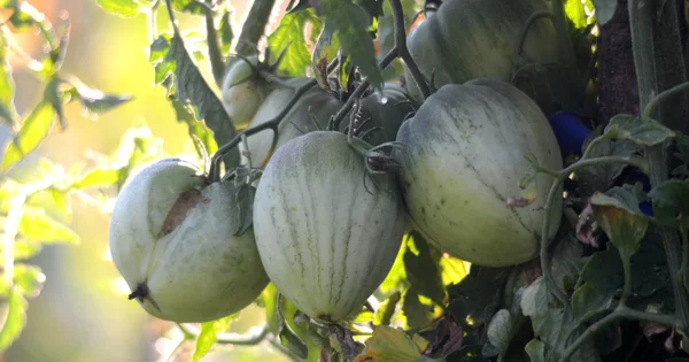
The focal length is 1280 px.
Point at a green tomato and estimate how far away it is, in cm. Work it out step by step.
Location: (325, 225)
Edges: (309, 133), (341, 320)
Apparent span = √((341 - 309)² + (320 - 133)²) = 190 px
Real span ≈ 8.0 cm
Depth = focal length × real span / apparent span = 1280 × 8.0 / 190 = 53.9 cm
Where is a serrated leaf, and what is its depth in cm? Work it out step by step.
Location: (201, 98)
Edges: (171, 39), (238, 163)
Apparent span = √((238 - 171)² + (163 - 39)²) = 141 px
Real span ≈ 6.9 cm
Depth = focal length × real span / apparent span = 1280 × 6.9 / 141 = 62.6 cm
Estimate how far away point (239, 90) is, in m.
0.673
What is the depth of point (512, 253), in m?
0.544
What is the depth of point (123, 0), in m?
0.697
